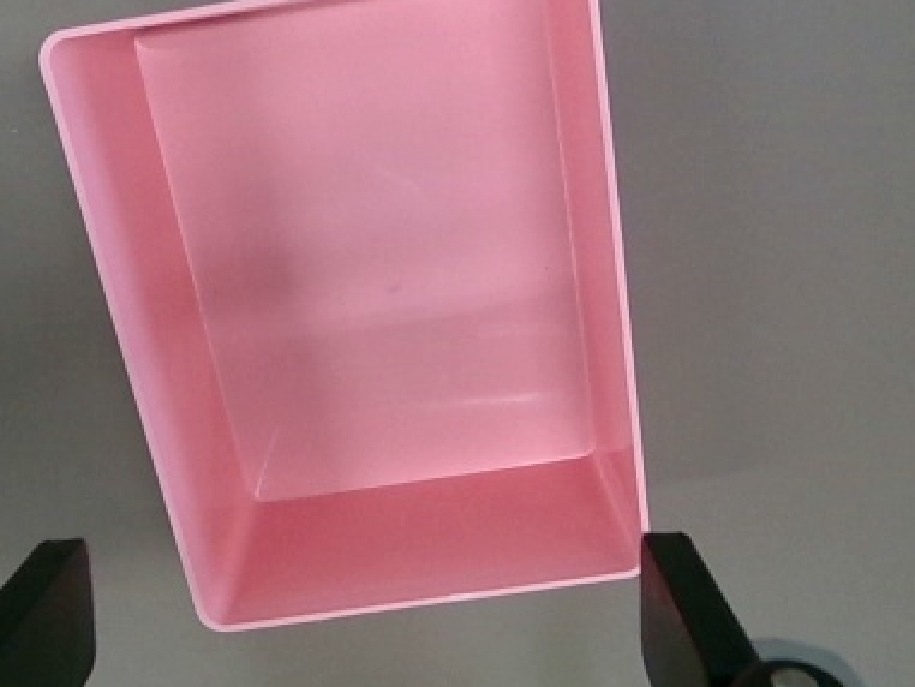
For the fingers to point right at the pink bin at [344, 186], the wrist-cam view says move up.
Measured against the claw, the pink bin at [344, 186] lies left.
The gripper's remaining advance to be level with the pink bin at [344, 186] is 14 inches.
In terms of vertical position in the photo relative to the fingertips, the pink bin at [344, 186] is further up.
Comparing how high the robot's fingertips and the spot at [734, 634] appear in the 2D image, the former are higher.
